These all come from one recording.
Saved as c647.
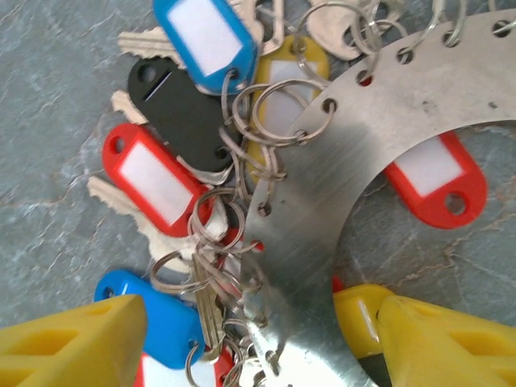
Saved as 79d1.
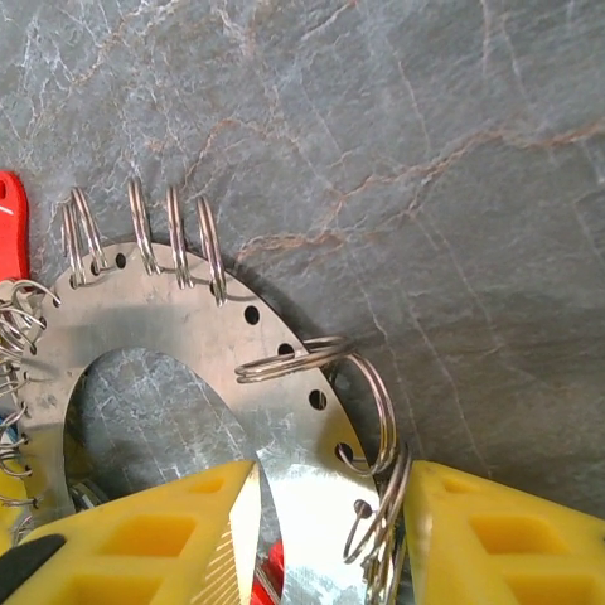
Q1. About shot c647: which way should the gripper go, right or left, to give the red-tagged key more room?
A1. right

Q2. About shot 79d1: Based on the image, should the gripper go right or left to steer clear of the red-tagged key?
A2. right

